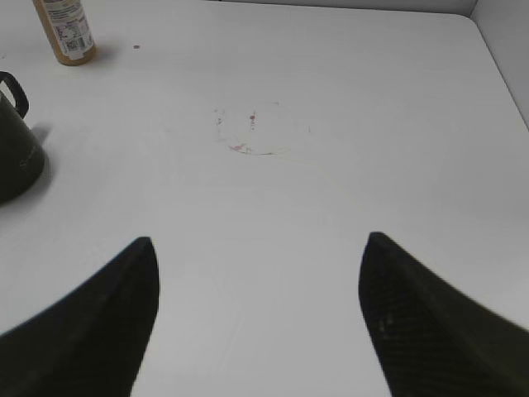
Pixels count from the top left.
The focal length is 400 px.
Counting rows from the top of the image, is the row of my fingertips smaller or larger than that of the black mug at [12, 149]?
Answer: larger
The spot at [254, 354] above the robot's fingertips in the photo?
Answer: no
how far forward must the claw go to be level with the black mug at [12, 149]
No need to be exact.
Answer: 25 centimeters
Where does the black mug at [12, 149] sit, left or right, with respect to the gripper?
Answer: left
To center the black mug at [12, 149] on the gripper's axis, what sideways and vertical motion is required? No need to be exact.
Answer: left: 21 centimeters, then down: 5 centimeters
